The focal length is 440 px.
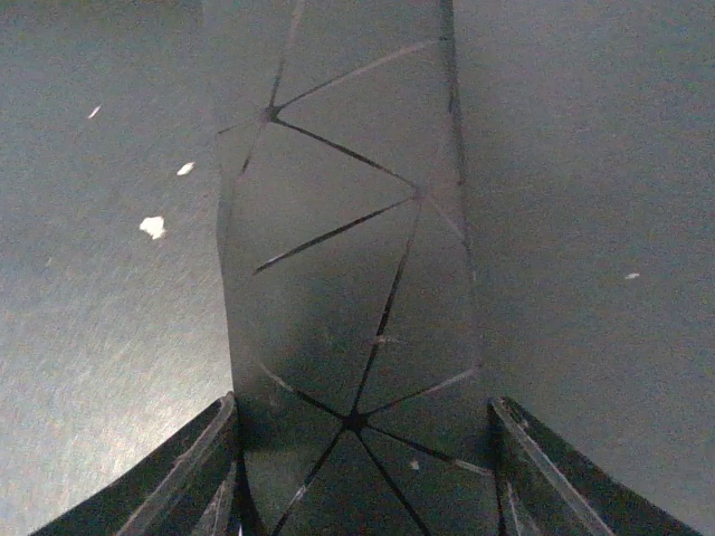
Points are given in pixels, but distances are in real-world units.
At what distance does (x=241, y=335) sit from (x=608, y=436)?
0.090 meters

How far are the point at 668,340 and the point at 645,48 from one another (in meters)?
0.070

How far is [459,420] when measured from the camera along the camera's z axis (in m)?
0.077

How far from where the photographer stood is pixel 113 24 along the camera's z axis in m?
0.120

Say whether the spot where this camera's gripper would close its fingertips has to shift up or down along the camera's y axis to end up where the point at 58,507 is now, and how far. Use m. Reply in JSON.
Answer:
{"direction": "down", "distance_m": 0.034}

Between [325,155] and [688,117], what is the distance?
0.090m

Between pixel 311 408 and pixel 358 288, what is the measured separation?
23 millimetres

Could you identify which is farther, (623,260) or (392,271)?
(623,260)

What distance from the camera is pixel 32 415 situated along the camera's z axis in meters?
0.123

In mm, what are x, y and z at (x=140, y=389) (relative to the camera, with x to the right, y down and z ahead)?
(-58, 33, 119)

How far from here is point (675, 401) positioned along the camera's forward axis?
103 millimetres

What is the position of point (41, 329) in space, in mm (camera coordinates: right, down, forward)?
(-88, 17, 123)

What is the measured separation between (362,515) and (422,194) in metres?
0.057

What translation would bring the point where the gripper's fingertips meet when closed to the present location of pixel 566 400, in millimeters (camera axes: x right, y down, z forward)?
(50, -1, 11)

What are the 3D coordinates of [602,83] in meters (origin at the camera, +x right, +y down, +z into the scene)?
(0.061, -0.045, 0.105)

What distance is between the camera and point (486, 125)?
108mm

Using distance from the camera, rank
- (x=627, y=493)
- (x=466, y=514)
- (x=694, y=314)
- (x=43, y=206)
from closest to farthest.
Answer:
1. (x=627, y=493)
2. (x=466, y=514)
3. (x=694, y=314)
4. (x=43, y=206)

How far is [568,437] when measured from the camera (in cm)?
10.6

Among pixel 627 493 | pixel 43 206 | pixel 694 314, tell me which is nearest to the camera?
pixel 627 493

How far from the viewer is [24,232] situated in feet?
0.405

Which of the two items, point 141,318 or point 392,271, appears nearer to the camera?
point 392,271

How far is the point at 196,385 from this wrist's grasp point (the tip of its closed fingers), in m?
0.050

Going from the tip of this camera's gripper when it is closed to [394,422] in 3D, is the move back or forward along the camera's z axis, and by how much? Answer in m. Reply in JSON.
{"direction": "back", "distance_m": 0.020}

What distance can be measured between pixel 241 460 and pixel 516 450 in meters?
0.048

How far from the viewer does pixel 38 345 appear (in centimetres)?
12.3

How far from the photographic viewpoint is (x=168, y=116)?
11.8cm

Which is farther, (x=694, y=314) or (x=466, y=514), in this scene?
(x=694, y=314)
